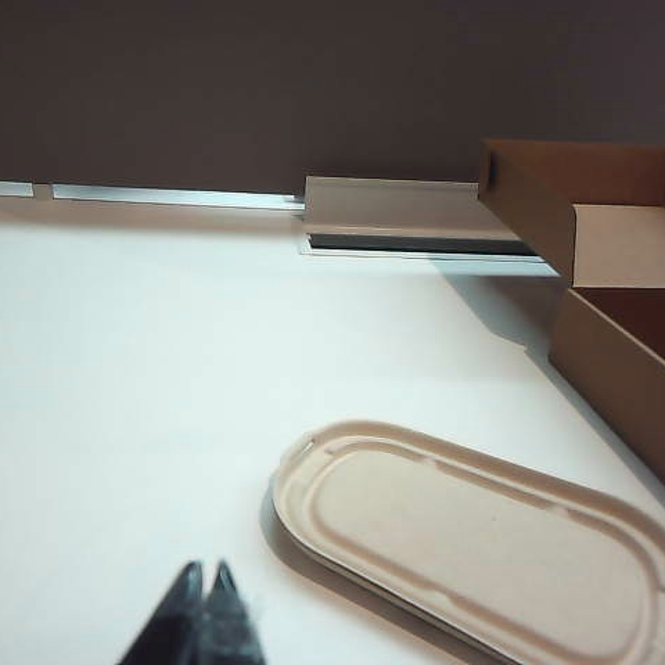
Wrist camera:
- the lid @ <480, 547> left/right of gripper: Right
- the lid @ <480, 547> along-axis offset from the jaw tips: 154 mm
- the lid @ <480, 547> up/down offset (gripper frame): 160 mm down
